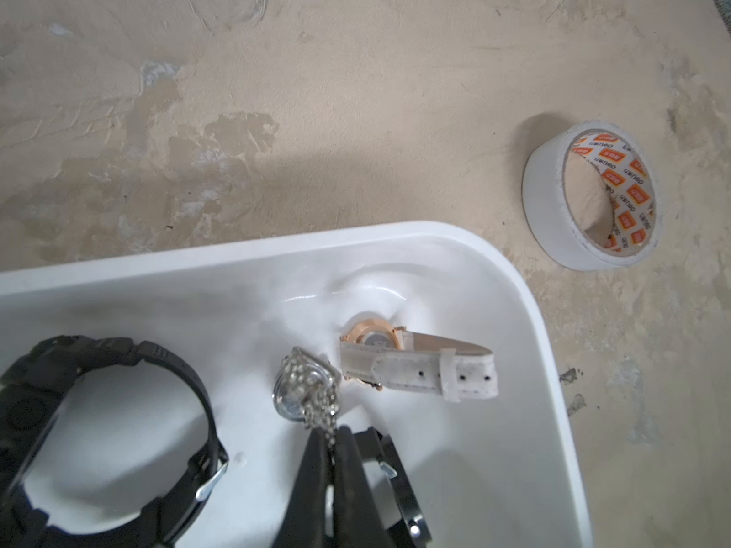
Which lies at a shorter distance from the camera: the spot at pixel (405, 102) or the spot at pixel (110, 386)?
Answer: The spot at pixel (110, 386)
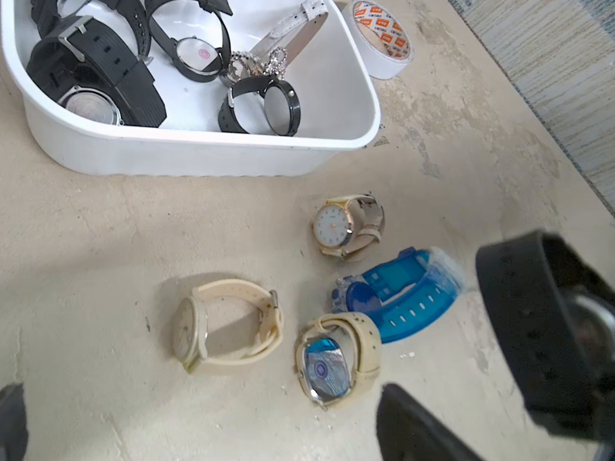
Which lies at a shorter distance from the camera: the spot at pixel (236, 13) or the spot at pixel (97, 271)?
Answer: The spot at pixel (97, 271)
